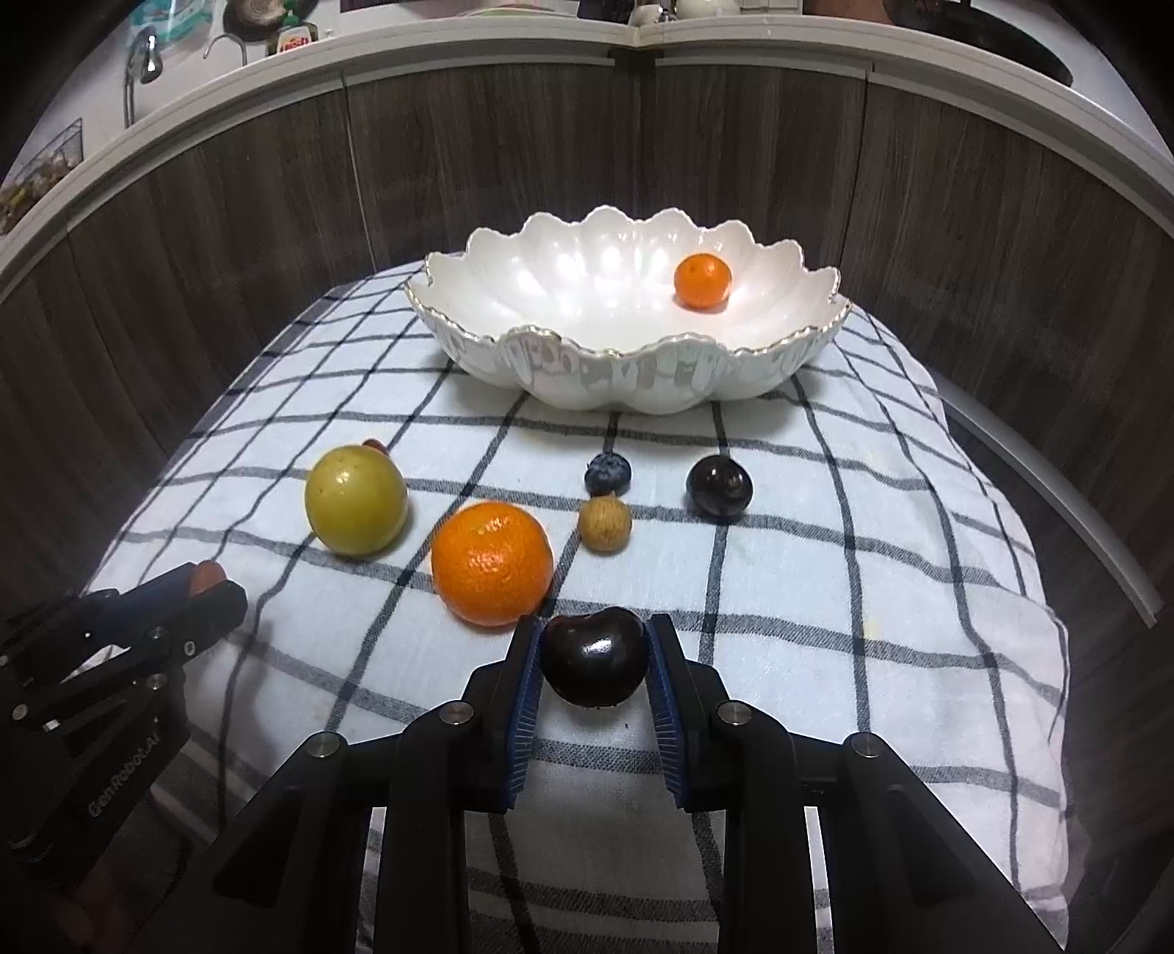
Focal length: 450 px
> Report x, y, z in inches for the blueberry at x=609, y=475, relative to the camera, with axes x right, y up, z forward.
(0.3, 0.5, 7.9)
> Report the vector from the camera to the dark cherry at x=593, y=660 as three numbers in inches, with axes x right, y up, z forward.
(0.0, -1.5, 4.2)
